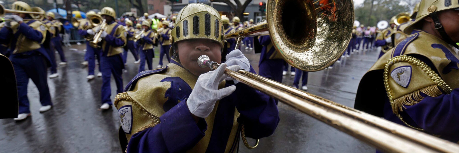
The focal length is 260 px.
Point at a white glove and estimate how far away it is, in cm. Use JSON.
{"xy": [209, 91], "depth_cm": 93.9}
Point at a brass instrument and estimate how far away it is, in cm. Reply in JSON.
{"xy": [98, 36], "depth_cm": 370.0}
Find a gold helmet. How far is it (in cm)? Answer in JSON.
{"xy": [197, 24], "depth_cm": 111.8}
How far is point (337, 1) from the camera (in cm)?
121.7
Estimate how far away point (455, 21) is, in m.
1.37
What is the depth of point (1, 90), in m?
1.36
